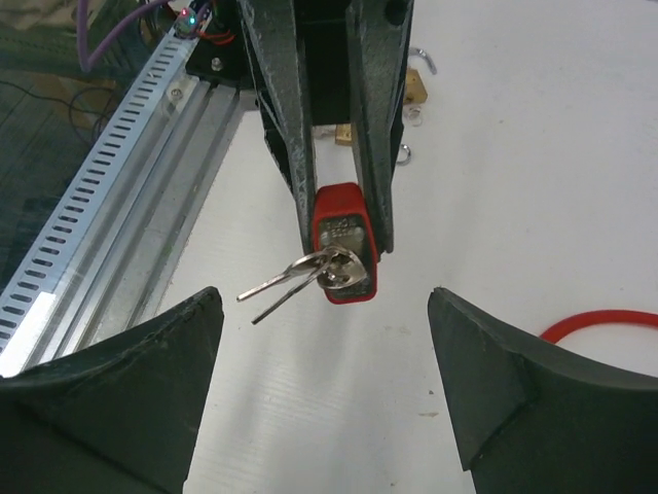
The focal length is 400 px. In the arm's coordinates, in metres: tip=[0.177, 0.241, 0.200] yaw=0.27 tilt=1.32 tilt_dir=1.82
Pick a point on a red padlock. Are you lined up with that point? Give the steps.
Red padlock: at (341, 220)
Going straight down, the gripper lands at: (326, 297)
Error right in the image ≈ 0.003 m
Error up in the image ≈ 0.013 m
Image right, in the arm's axes = (cos(yaw), sin(yaw)) = (cos(0.27), sin(0.27)) = (0.964, 0.267)
Image up, in the arm's axes = (-sin(yaw), cos(yaw)) = (-0.267, 0.964)
Move = error right * image right + error up * image up = 0.003 * (0.964, 0.267) + 0.013 * (-0.267, 0.964) = (-0.001, 0.013) m
Target = tip + move = (0.177, 0.241) + (-0.001, 0.013) = (0.176, 0.254) m
Distance to move = sqrt((-0.001)^2 + 0.013^2) = 0.013 m
Lined up (within 0.02 m)? 0.013 < 0.02, so yes
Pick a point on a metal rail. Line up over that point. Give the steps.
Metal rail: at (93, 277)
Going straight down, the gripper lands at: (326, 297)
Error right in the image ≈ -0.189 m
Error up in the image ≈ 0.074 m
Image right, in the arm's axes = (cos(yaw), sin(yaw)) = (cos(0.27), sin(0.27)) = (0.964, 0.267)
Image up, in the arm's axes = (-sin(yaw), cos(yaw)) = (-0.267, 0.964)
Move = error right * image right + error up * image up = -0.189 * (0.964, 0.267) + 0.074 * (-0.267, 0.964) = (-0.202, 0.021) m
Target = tip + move = (0.177, 0.241) + (-0.202, 0.021) = (-0.025, 0.262) m
Distance to move = sqrt((-0.202)^2 + 0.021^2) = 0.203 m
Lined up to begin with (within 0.02 m)? 0.203 >= 0.02, so no
